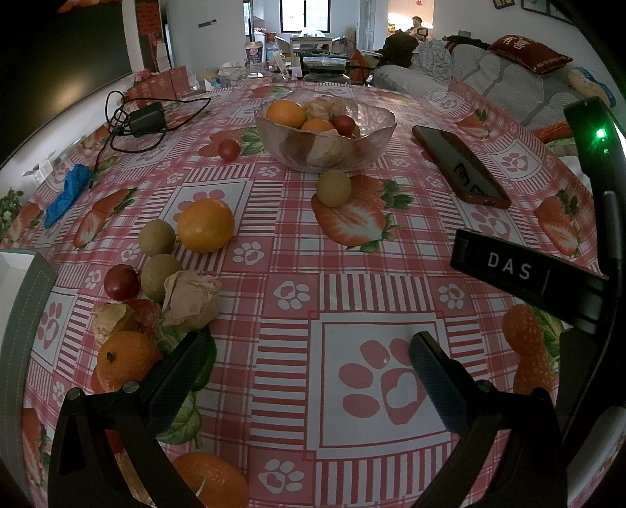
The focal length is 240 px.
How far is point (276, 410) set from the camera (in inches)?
3.60

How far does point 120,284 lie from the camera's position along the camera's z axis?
0.367 ft

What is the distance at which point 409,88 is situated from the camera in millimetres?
1234

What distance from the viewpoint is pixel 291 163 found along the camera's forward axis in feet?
0.600

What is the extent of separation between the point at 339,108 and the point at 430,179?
11.4 centimetres

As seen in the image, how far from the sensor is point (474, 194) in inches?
6.85

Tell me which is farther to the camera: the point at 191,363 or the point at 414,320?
the point at 414,320

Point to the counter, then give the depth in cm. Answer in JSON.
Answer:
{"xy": [297, 274], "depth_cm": 13.4}

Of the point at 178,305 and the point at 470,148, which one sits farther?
the point at 470,148

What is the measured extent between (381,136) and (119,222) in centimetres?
23.2

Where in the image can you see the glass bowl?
(325, 135)

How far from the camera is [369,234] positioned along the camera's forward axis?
152 mm

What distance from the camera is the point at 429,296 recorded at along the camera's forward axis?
12.5cm

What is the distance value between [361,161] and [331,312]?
4.88 inches

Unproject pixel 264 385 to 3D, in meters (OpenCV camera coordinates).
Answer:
(-0.019, 0.054, 0.098)

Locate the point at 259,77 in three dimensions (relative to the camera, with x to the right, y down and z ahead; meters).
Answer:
(-0.161, -0.639, 0.615)

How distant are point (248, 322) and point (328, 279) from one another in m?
0.049

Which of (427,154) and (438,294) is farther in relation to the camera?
(427,154)

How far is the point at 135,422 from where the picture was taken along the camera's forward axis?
1.78 inches
